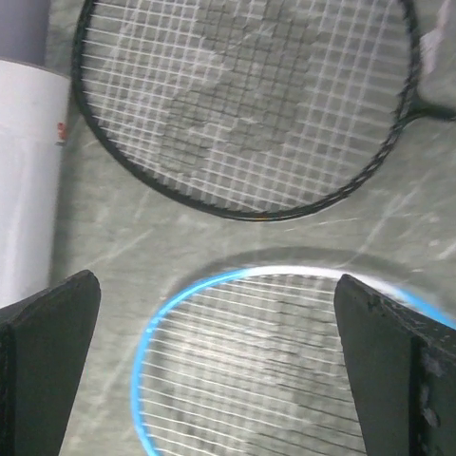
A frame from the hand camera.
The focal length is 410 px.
How far back from the lens is the light-blue-framed racket seen at x=239, y=389? I need it in centimetres. 31.2 cm
Checking alignment with the light-blue-framed racket seen at x=239, y=389: does the arm go left or right? right
